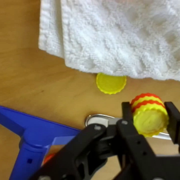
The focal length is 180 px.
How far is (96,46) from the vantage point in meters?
0.156

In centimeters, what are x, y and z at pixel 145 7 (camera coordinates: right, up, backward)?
(4.5, 6.6, -14.2)

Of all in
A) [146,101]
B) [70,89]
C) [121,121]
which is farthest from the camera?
[70,89]

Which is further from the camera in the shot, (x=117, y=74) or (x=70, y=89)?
(x=70, y=89)

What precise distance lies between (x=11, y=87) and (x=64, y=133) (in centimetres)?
7.3

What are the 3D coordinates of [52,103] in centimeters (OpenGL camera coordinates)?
(-4.0, -1.5, -21.0)

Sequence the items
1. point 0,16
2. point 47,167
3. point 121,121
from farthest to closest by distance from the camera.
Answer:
point 0,16, point 121,121, point 47,167

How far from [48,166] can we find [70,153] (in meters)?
0.013

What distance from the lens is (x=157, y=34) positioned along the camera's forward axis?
154 mm

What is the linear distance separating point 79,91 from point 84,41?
0.068m

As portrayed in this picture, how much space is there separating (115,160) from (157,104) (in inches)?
5.77

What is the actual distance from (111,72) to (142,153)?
0.095 meters

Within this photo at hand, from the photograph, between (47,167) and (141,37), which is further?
(141,37)

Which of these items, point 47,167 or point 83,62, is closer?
point 47,167

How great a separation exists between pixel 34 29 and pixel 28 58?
0.028 meters

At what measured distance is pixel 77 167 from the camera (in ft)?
0.303

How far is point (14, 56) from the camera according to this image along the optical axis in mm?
185

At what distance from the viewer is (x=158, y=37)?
0.507 feet

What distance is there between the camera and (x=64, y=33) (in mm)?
149

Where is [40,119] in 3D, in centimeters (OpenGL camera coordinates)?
(-5.4, -3.3, -21.2)

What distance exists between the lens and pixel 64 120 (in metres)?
0.221

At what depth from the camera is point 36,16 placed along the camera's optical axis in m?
0.168

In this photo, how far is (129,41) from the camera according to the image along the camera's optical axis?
0.158 metres
